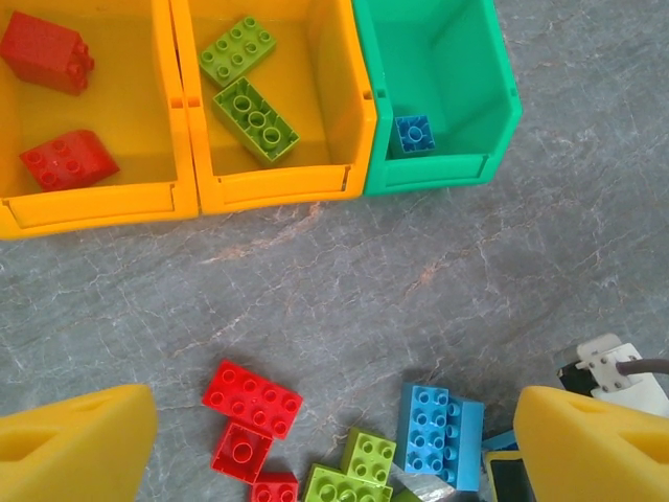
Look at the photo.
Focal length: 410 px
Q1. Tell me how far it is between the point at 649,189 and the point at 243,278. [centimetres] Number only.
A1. 44.9

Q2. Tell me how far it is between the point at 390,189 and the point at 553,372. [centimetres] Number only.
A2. 23.3

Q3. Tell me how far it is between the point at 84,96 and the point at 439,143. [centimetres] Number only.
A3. 29.2

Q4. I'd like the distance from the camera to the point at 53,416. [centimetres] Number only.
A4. 7.4

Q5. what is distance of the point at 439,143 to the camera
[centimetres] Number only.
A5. 37.7

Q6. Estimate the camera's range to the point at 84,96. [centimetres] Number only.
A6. 29.8

